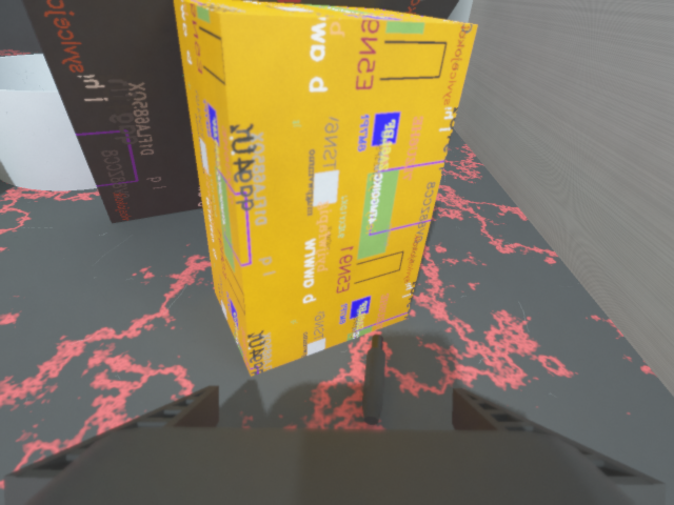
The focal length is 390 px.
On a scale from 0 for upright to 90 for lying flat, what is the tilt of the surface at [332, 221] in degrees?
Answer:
0°
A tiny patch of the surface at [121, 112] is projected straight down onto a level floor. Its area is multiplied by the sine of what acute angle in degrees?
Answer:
35°
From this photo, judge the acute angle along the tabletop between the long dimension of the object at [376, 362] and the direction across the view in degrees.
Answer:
82°
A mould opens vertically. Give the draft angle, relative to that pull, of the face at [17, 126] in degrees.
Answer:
2°
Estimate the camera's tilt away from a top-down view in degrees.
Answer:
55°
